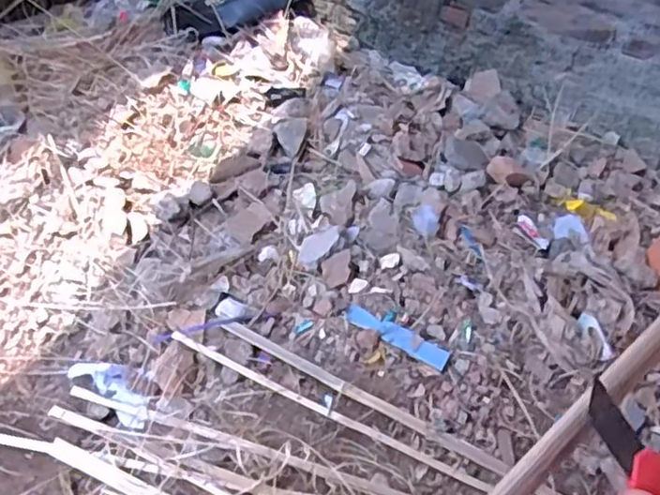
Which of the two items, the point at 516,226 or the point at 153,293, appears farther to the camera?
the point at 516,226

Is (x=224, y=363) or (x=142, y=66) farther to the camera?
(x=142, y=66)

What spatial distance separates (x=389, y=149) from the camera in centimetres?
137.6

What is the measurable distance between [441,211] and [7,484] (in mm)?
860

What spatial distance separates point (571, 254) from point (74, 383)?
0.898m

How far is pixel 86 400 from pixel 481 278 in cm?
70.3

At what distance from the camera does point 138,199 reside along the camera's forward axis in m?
1.251

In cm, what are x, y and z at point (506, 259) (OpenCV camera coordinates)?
(32.6, 2.2, 119.0)

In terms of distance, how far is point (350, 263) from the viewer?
1191mm

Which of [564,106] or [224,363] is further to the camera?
[564,106]

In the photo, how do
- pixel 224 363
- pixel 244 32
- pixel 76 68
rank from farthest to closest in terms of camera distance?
pixel 244 32 → pixel 76 68 → pixel 224 363

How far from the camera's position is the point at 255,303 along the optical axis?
3.691 ft

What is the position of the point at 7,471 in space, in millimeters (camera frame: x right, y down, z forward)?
(-468, 324, 935)

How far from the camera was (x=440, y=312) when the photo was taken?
1.164 meters

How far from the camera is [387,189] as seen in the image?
4.274 ft

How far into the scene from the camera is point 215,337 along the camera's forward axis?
1.073m

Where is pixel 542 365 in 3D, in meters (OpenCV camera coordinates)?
(0.362, 0.200, 1.100)

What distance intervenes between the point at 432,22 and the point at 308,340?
88.2 centimetres

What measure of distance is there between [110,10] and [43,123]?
1.304 ft

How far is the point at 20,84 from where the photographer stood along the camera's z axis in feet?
4.677

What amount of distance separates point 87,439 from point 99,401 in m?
0.065

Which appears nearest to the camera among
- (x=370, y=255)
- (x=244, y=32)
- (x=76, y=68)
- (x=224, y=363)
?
(x=224, y=363)

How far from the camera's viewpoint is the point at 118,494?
2.965ft
